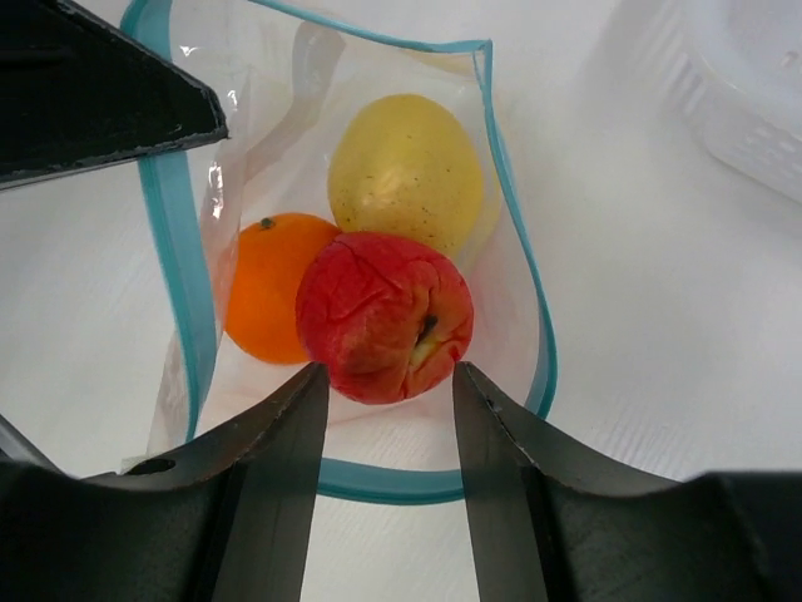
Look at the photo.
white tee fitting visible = nope
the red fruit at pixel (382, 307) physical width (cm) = 7
